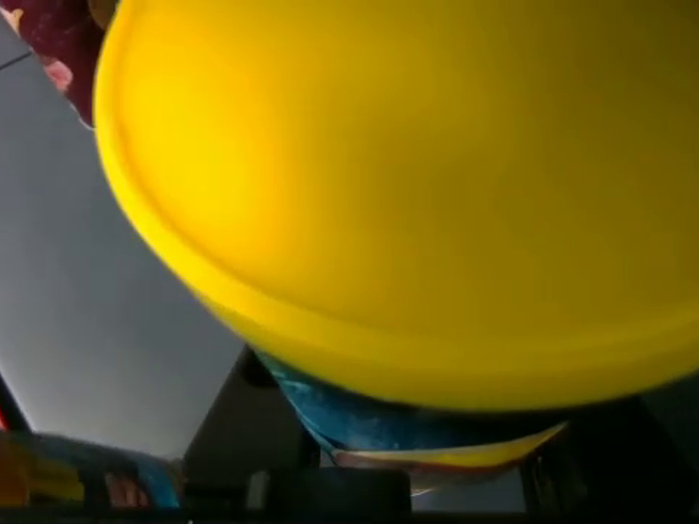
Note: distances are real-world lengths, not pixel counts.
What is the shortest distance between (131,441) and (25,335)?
100 millimetres

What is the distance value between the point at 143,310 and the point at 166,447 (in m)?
0.084

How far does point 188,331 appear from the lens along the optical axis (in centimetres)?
27.5

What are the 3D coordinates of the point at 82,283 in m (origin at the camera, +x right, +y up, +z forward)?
(-0.165, -0.013, 0.300)

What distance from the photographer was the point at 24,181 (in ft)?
1.158

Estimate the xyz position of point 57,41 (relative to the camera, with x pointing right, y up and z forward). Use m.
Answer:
(-0.173, 0.131, 0.289)

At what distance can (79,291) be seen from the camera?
0.973 ft

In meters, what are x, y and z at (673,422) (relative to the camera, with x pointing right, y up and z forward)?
(0.159, -0.079, 0.227)

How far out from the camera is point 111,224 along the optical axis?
0.324 meters

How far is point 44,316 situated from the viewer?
0.289 metres

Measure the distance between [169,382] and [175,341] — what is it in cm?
2.4

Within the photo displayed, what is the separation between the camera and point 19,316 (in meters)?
0.290

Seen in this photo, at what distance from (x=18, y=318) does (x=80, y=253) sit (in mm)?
51

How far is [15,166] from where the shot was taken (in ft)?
1.189

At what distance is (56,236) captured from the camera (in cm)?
32.2

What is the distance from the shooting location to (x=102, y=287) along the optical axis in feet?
0.972
